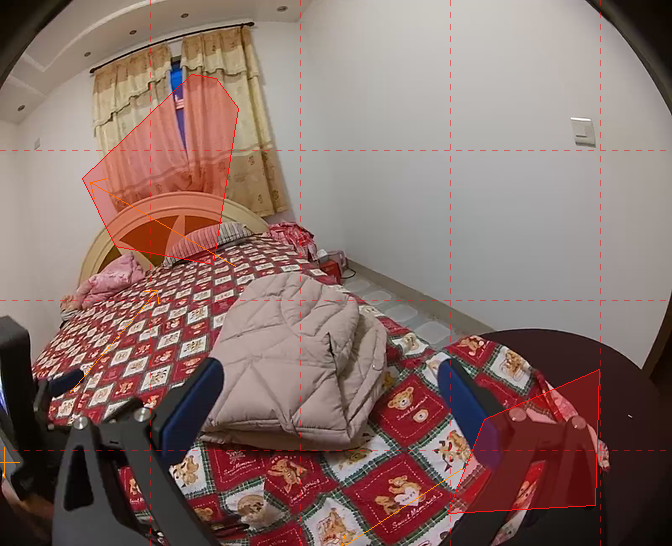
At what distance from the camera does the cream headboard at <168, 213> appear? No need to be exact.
1.7 m
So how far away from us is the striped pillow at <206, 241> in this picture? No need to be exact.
1.6 m
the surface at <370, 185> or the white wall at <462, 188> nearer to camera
the white wall at <462, 188>
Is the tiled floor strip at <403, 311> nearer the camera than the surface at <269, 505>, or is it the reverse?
the surface at <269, 505>
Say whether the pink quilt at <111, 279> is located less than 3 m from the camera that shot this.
yes
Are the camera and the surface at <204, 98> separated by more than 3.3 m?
no
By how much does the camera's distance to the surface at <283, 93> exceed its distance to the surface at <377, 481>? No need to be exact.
1.5 m
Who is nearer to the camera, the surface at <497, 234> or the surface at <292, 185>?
the surface at <497, 234>
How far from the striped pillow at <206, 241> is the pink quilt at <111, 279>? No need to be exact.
0.7 m
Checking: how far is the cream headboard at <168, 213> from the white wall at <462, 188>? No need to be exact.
2.0 m
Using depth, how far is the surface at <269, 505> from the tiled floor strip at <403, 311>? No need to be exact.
1.6 m
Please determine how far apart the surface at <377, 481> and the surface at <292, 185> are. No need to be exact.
2.2 m
